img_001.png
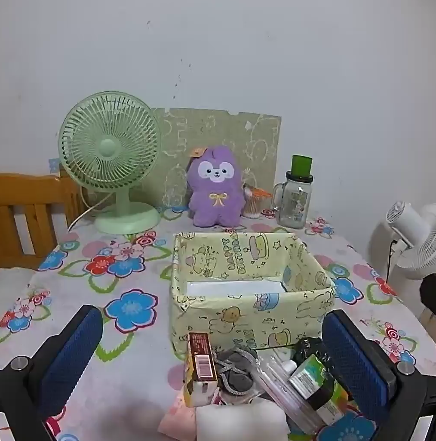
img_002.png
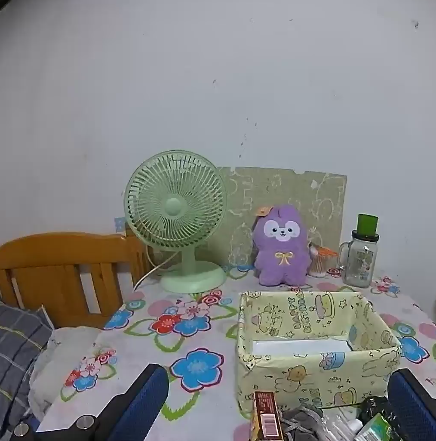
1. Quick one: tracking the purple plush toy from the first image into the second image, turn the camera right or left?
Right.
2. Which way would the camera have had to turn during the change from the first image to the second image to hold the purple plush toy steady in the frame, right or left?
Right.
